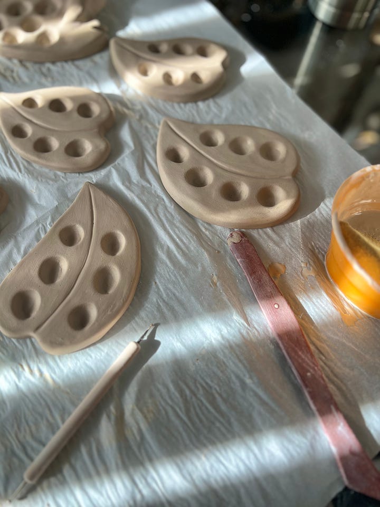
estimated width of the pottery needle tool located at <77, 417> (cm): 0.8
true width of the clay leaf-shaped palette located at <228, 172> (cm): 7.7
